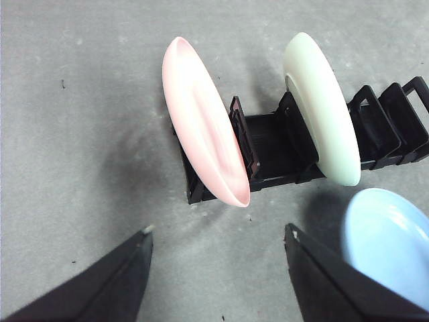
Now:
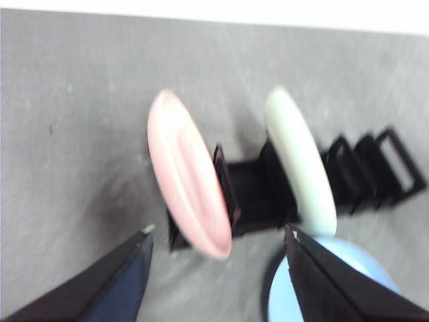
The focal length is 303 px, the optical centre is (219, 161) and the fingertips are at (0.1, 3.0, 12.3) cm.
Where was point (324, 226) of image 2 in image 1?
[347, 178]
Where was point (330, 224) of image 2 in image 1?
[353, 176]
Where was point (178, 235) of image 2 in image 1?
[197, 186]
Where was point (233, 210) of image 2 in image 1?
[251, 163]
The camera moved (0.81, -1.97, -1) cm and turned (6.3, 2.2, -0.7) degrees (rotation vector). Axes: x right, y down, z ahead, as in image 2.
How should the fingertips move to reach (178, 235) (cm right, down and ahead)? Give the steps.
Same point in image 1: (197, 186)
Lens distortion: small
Without the rotation = (197, 186) rotated by (-6.3, -2.2, 0.7) degrees = (184, 220)
Shift in y = 220 − 235 = -15 px
Pixels from centre = 220 − 161 = 59 px
Depth = (focal length × move down − pixels from centre × move ahead) / shift = (303 × (-1.97) − 59 × (-1)) / (-15) = (-596.91 − (-59)) / (-15) = -537.91 / (-15) = 35.9 cm
Right of the camera = (x − centre x) × depth / focal length = (178 − 219) × 35.9 / 303 = -4.9 cm
Down from the camera = (y − centre y) × depth / focal length = (235 − 161) × 35.9 / 303 = 8.8 cm
From the fingertips = (right, down, depth) − fingertips = (-4.9, 8.8, 35.9) − (0.1, 3.0, 12.3) = (-5.0, 5.8, 23.6) cm
Between the fingers? no
